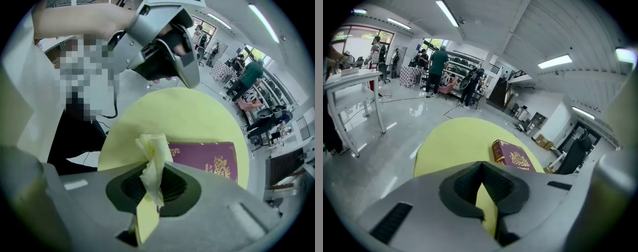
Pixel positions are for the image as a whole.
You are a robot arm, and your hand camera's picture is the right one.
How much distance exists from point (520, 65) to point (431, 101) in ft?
13.055

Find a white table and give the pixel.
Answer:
(352, 79)

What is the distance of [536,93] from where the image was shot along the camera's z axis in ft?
12.740

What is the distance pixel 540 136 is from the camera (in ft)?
9.556

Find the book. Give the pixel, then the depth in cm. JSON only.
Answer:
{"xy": [515, 156], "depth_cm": 23.4}

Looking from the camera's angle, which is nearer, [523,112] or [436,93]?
[436,93]

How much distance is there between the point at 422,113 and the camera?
131.6cm

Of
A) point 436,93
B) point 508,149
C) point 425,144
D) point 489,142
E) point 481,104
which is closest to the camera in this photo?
point 425,144

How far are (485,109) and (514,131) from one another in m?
1.723

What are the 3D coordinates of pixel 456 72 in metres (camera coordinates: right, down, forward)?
(-0.967, -2.195, 2.577)

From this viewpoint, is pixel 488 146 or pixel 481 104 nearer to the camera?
pixel 488 146

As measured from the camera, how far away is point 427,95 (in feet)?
6.833

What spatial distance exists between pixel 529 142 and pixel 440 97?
153.89 inches

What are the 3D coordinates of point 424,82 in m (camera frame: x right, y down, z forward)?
(-2.435, -1.912, 2.513)

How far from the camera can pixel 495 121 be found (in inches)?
112.40

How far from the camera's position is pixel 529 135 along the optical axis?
127.60 inches

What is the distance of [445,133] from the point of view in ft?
0.815

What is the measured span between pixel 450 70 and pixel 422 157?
3649 millimetres

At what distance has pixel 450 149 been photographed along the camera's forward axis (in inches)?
8.17
